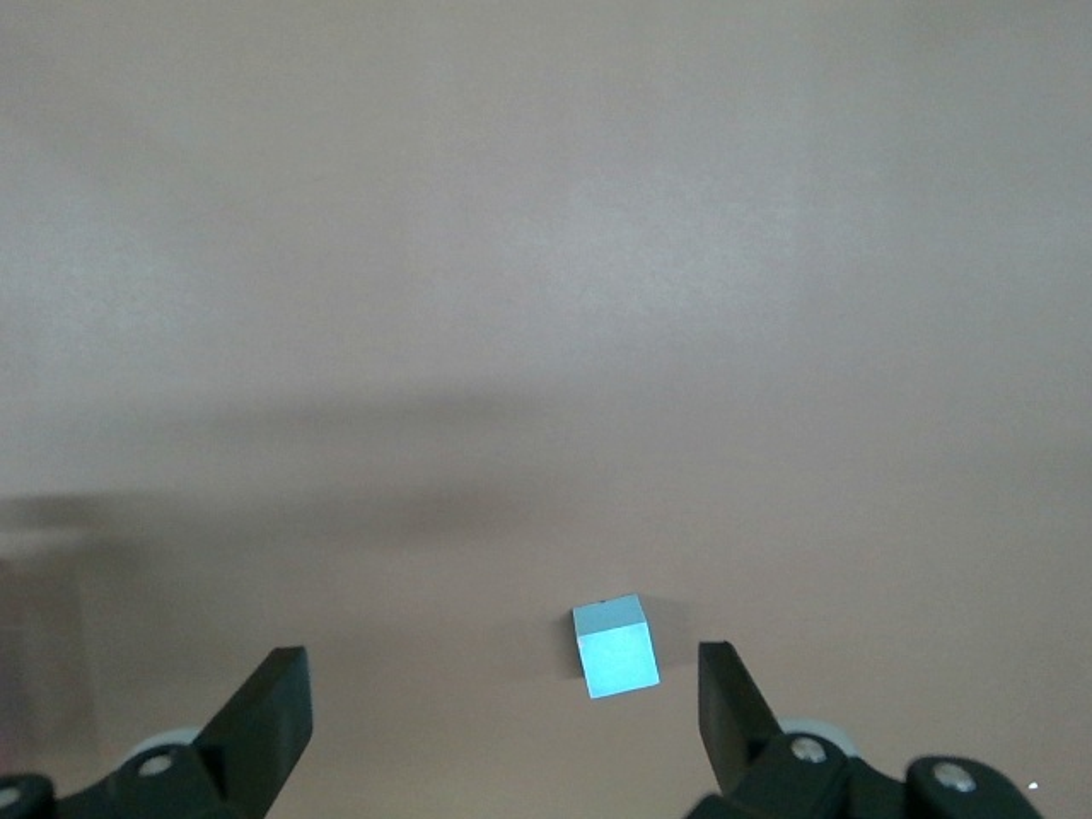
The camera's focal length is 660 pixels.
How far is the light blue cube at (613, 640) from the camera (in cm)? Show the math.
Actual span: about 7.9 cm
Edge pixels: (605, 600), (625, 692)
Apparent span = sqrt((625 - 605)^2 + (692 - 600)^2) = 94 px
Distance from the camera = focal length * actual span / apparent span = 660 * 7.9 / 94 = 55.5 cm
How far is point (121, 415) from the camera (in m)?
0.581
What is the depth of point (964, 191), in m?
0.560
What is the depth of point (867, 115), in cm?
55.0
